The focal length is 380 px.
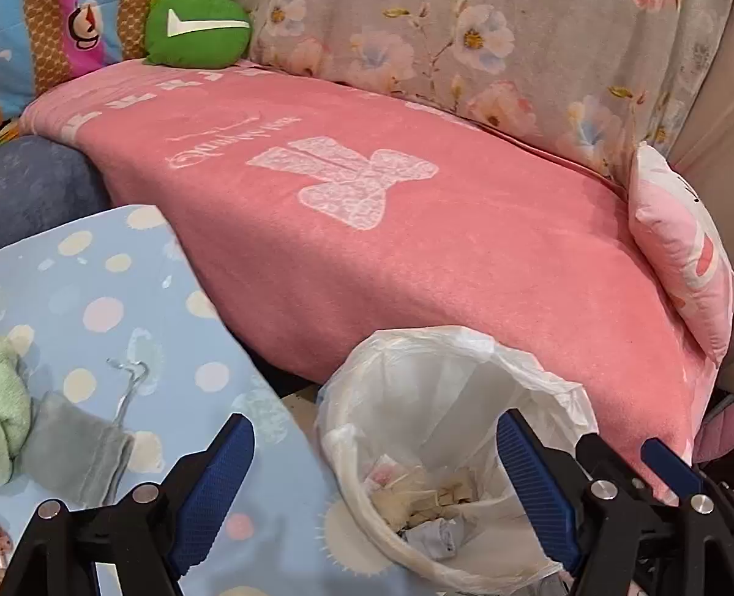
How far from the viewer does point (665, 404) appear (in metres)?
0.33

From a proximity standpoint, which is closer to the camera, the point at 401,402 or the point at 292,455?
the point at 292,455

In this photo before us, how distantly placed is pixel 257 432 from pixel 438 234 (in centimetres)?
31.0

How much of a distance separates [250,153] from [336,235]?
220 mm

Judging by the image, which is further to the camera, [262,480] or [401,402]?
[401,402]

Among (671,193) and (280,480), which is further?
(671,193)

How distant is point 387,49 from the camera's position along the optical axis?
32.90 inches

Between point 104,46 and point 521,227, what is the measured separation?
117.9 centimetres

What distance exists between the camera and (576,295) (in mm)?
423

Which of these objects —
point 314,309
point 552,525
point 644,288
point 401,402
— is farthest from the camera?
point 644,288

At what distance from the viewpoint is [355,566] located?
0.20 metres

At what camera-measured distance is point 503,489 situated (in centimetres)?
37.3

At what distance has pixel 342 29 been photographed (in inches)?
33.11

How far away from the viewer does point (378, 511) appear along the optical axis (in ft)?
1.37

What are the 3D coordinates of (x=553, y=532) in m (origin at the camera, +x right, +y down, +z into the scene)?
(0.044, 0.056, 0.069)

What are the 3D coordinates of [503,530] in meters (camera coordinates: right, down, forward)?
(0.154, 0.261, 0.345)

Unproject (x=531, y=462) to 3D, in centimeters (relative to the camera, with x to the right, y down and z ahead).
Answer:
(4.4, 4.4, 8.7)

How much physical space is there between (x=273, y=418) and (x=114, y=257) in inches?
10.82

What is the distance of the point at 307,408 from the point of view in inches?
19.85

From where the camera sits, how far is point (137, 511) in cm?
6.3

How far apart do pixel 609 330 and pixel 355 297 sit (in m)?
0.31

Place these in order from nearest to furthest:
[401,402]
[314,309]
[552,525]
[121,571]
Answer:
[121,571] → [552,525] → [401,402] → [314,309]

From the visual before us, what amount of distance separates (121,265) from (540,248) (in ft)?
1.75
